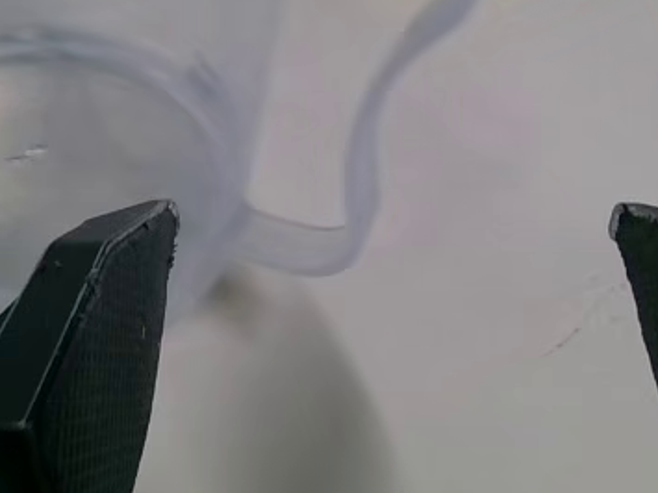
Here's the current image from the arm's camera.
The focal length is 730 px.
Give me the depth of the spot at pixel (340, 419). about 146 millimetres
Which is closer to the camera if you compare the spot at pixel (397, 427) and the spot at pixel (132, 314)? the spot at pixel (132, 314)
depth of the spot at pixel (354, 366) about 154 millimetres
Camera-wise, the spot at pixel (89, 349) or the spot at pixel (275, 417), which is closer? the spot at pixel (89, 349)
